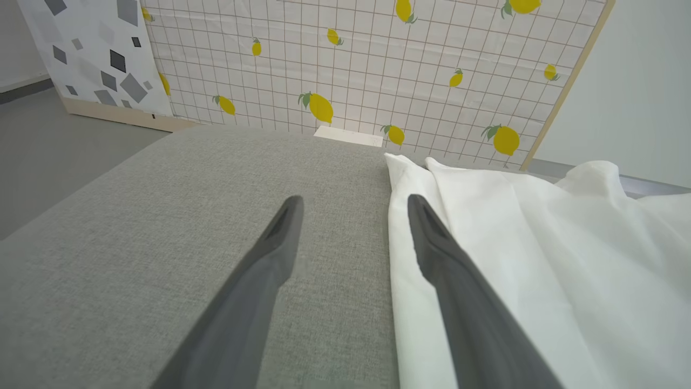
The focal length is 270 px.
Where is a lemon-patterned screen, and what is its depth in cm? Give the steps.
Pixel: (351, 65)
Opposite edges: (170, 85), (570, 85)
Size in the image = 570 - 170 = 400 px
Actual size ~ 120.8 cm
Distance from the camera = focal length * actual size / size in the image = 270 * 120.8 / 400 = 81.5 cm
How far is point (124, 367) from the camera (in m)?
0.13
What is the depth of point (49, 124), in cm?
101.6
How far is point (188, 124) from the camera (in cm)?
96.9
